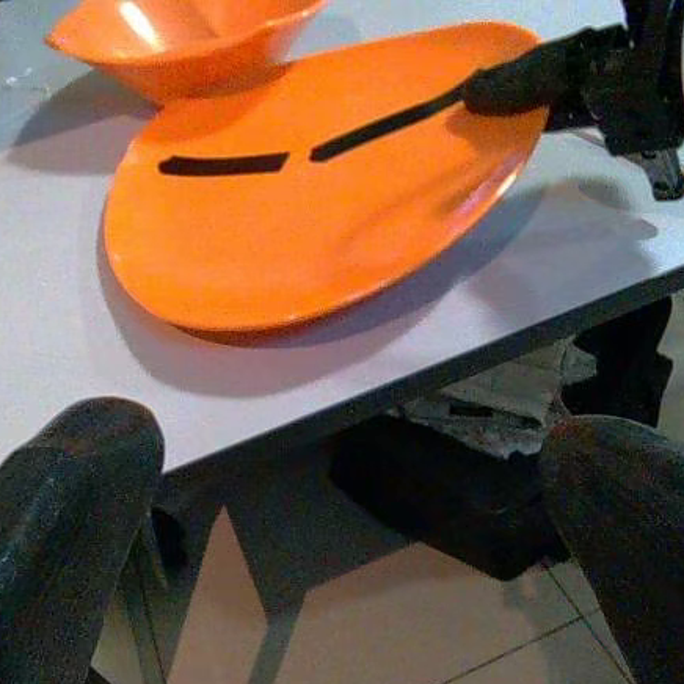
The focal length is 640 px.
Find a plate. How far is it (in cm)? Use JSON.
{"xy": [270, 247], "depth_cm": 31.0}
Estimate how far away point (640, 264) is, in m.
0.276
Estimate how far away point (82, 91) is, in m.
0.483
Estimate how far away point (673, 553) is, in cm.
7.0
